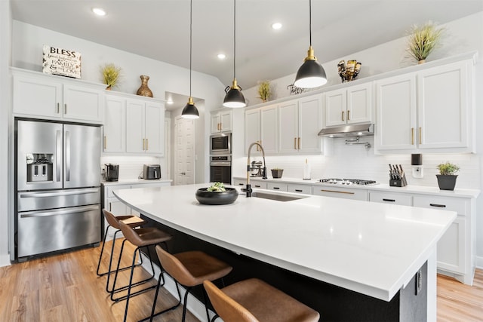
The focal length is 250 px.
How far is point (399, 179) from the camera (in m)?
3.088
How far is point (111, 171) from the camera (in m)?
4.059
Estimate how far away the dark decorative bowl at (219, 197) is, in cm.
189.1
